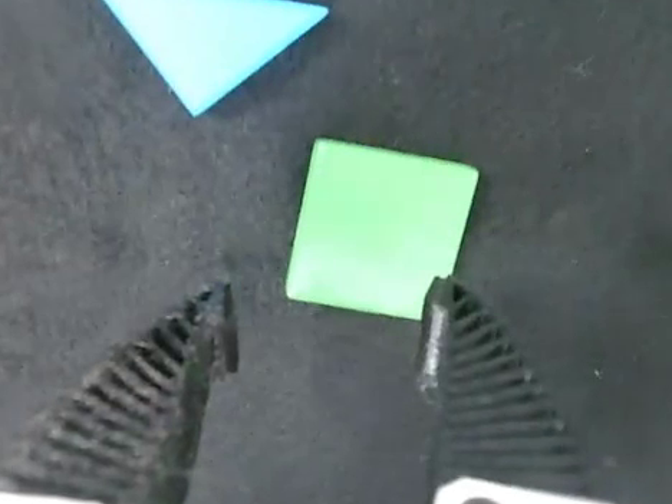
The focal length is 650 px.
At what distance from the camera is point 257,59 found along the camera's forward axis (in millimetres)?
128

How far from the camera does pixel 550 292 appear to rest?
161 mm

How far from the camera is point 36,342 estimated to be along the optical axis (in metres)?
0.149

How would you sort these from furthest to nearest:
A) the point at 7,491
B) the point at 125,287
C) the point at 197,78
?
the point at 125,287
the point at 197,78
the point at 7,491

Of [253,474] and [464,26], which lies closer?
[464,26]

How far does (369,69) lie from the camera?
0.139 metres

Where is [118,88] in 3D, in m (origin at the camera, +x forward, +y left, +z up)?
(0.134, 0.046, 0.035)

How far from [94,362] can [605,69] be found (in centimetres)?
13.3

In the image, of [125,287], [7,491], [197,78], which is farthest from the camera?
[125,287]

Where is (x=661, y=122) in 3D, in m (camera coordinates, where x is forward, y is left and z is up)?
(0.151, -0.072, 0.029)

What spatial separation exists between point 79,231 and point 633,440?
0.480 feet

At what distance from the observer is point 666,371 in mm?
171

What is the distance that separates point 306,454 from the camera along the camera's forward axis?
167 mm

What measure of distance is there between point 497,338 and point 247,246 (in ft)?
0.207

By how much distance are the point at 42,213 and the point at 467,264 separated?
0.098m

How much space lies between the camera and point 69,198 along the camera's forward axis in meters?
0.140

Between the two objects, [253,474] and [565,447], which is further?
[253,474]

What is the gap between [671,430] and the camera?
0.177 metres

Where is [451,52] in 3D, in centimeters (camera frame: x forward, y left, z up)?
(14.0, -2.5, 4.3)

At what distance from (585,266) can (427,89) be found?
5.7 cm

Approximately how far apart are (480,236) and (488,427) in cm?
6.9

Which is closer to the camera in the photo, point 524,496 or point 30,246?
point 524,496

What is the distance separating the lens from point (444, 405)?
3.75 inches
